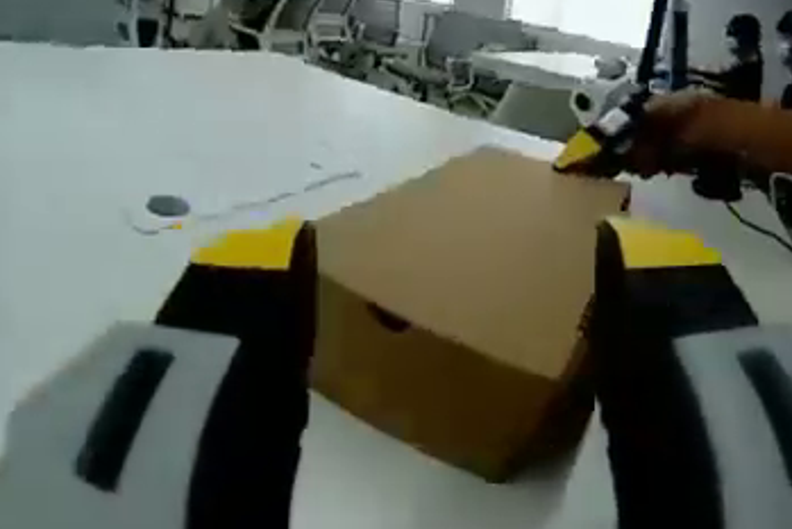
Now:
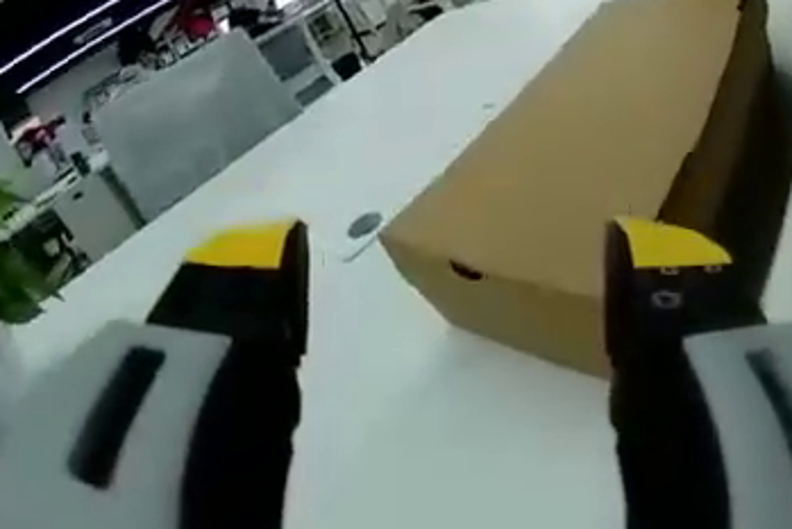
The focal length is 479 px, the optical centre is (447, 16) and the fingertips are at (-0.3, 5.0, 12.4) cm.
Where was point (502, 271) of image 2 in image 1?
[446, 332]
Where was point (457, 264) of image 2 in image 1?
[379, 309]
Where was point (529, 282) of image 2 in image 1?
[477, 350]
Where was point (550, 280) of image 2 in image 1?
[490, 355]
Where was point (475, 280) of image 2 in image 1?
[394, 330]
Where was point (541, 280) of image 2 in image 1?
[491, 351]
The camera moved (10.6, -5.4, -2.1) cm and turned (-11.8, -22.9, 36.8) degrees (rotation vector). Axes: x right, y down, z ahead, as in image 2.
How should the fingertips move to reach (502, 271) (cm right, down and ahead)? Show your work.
In image 1: (446, 332)
Lens distortion: too large to triangulate
Depth ≈ 17.9 cm
Right of the camera ≈ 2.3 cm
Down from the camera ≈ 10.6 cm
From the fingertips = (right, down, depth) − fingertips = (2.3, 10.6, 17.9) − (-0.3, 5.0, 12.4) = (2.6, 5.6, 5.5) cm
Would the fingertips close on that exact spot? no
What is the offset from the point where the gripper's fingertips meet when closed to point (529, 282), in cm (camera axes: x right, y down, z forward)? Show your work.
In image 1: (477, 350)
Lens distortion: too large to triangulate
Depth ≈ 16.6 cm
Right of the camera ≈ 3.2 cm
Down from the camera ≈ 10.5 cm
From the fingertips = (right, down, depth) − fingertips = (3.2, 10.5, 16.6) − (-0.3, 5.0, 12.4) = (3.5, 5.5, 4.2) cm
Would the fingertips close on that exact spot? no
